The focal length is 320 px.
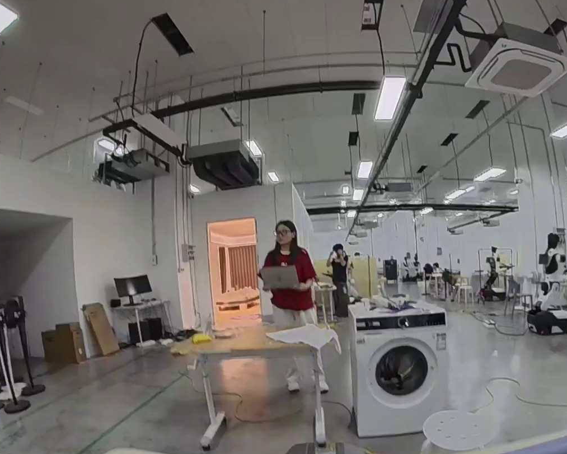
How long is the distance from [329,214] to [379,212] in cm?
130.0

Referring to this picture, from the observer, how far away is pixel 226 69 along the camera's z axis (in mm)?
6022

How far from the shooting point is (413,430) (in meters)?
1.62

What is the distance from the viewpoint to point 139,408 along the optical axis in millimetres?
2452

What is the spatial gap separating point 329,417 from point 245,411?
29.43 inches

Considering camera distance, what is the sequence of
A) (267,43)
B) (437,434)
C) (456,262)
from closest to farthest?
(437,434)
(267,43)
(456,262)

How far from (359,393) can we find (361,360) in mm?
229

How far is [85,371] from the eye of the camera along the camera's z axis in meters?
3.68

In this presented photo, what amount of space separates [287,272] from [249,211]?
4.54 metres

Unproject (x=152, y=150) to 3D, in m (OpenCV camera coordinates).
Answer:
(-2.815, -1.758, 6.550)

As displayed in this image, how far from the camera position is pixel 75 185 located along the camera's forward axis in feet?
15.87

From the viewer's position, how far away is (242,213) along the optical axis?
7.18m

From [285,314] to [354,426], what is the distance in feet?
4.22

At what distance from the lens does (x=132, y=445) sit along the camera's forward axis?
5.798 feet

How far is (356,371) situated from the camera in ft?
5.85

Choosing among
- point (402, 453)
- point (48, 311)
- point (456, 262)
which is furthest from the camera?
point (456, 262)

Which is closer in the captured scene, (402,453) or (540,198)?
(402,453)

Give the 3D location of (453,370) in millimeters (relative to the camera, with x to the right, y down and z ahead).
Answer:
(1794, 1446, 2755)

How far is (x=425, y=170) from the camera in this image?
330.06 inches

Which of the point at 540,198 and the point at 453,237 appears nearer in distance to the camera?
the point at 540,198

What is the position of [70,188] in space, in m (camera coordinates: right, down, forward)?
(-3.595, -0.849, 4.713)

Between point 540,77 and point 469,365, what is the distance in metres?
3.48

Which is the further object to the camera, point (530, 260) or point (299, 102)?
point (299, 102)
